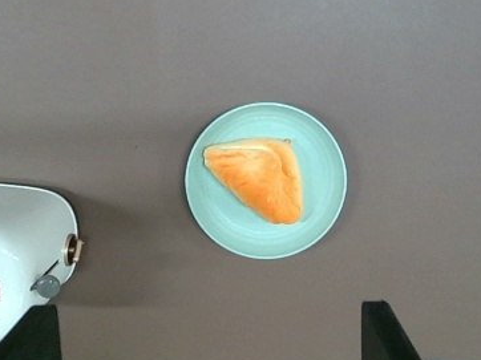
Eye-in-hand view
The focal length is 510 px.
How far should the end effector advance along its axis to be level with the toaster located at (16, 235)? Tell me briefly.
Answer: About 0.360 meters along the axis.
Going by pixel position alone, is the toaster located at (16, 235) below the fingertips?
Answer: No.
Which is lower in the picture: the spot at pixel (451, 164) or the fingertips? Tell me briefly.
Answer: The fingertips are lower in the picture.
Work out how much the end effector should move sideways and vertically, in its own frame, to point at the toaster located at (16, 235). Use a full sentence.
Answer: It's 0.231 meters to the left and 0.110 meters down in the gripper's frame.
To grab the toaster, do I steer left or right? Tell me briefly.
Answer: Left, judging by the image.
